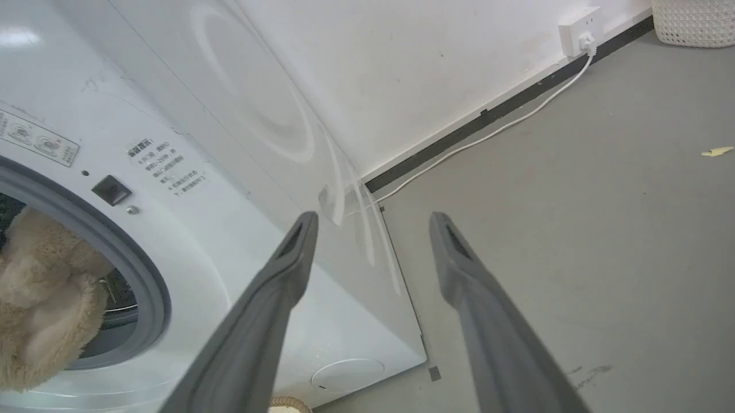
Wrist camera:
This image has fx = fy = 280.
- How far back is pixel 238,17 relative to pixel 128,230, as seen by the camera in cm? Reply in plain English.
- Roughly 29.3 centimeters farther from the camera.
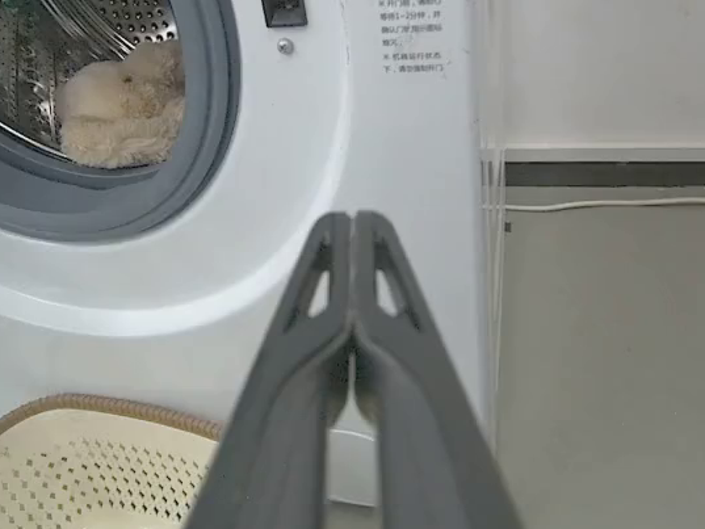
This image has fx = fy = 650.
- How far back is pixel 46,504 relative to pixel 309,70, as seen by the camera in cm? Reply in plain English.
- Roughly 26.4 centimeters farther from the camera.
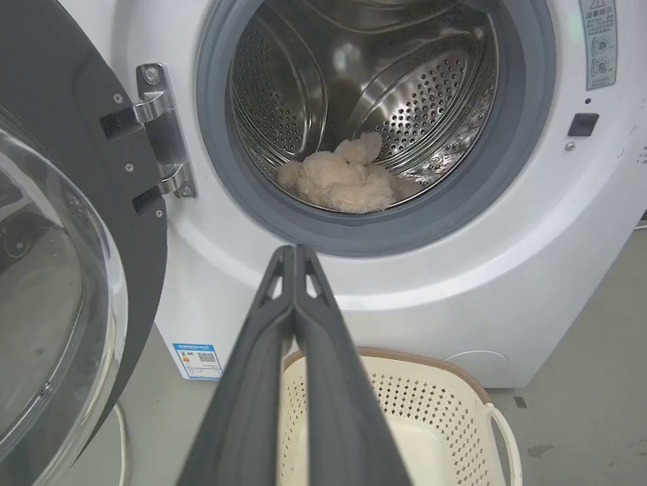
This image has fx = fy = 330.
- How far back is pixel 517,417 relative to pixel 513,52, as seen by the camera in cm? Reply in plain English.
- Roughly 27.2 centimeters farther from the camera.
